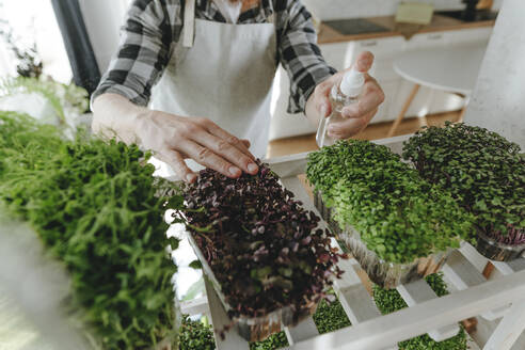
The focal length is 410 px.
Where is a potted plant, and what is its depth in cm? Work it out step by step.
Position in the image: (258, 251)
Edges: (207, 170), (303, 317)
Span in pixels = sqrt((303 - 207)**2 + (317 - 170)**2) = 176 px
Actual span ~ 17.6 cm
Depth = focal length * actual span / span in pixels = 410 * 17.6 / 176 = 41.0 cm
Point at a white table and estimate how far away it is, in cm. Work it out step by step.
Position in the image: (440, 72)
Edges: (388, 131), (486, 48)
Span in pixels = sqrt((486 - 388)**2 + (131 - 48)**2) = 128 px
Actual span ~ 50.7 cm
Depth = focal length * actual span / span in pixels = 410 * 50.7 / 128 = 162.4 cm
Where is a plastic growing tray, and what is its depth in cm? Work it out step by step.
Position in the image: (375, 263)
Edges: (314, 203), (424, 276)
Span in pixels = sqrt((424 - 314)**2 + (276 - 203)**2) = 132 px
Actual span ~ 14.8 cm
Depth = focal length * actual span / span in pixels = 410 * 14.8 / 132 = 46.0 cm
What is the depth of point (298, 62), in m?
0.781
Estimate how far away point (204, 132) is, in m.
0.531
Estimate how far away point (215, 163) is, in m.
0.500
